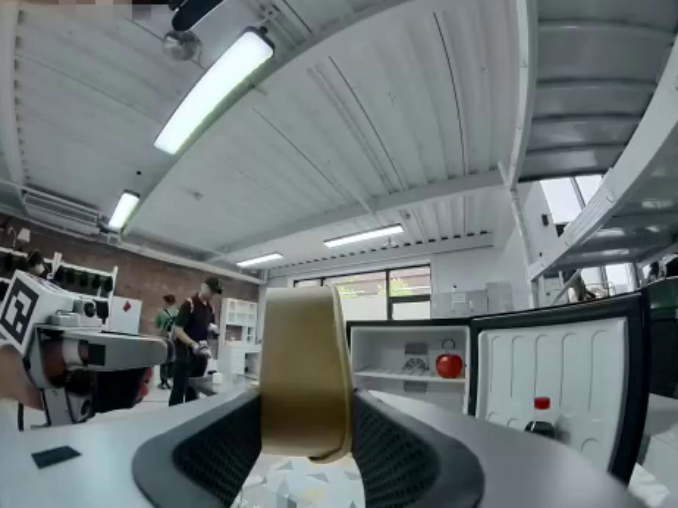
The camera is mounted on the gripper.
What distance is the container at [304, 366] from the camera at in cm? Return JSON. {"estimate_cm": 10.0}
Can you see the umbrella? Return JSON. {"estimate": false}
